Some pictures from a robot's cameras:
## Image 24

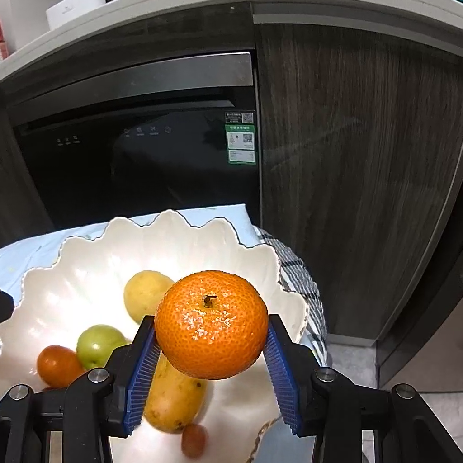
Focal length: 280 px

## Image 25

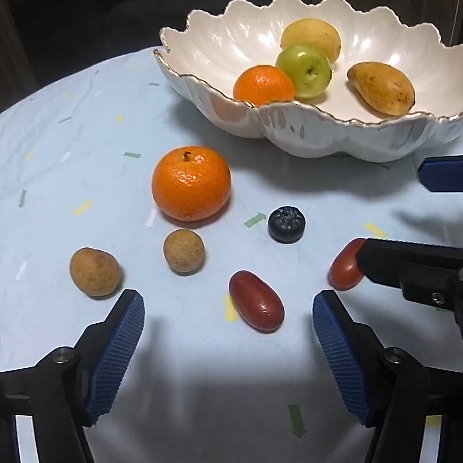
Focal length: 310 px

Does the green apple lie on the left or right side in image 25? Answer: right
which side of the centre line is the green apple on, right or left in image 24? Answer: left
